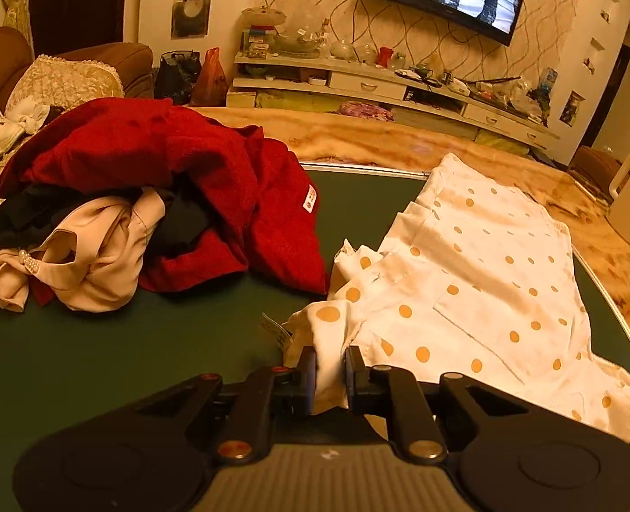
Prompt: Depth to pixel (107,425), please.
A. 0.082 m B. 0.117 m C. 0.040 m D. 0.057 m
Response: D

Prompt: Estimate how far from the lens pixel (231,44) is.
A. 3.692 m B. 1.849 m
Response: B

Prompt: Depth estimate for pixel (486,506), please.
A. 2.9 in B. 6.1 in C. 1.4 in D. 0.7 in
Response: C

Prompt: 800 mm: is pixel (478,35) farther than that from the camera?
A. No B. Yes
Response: B

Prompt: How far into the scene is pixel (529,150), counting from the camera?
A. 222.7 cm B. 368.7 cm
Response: A

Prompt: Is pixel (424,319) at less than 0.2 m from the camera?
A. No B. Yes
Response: A

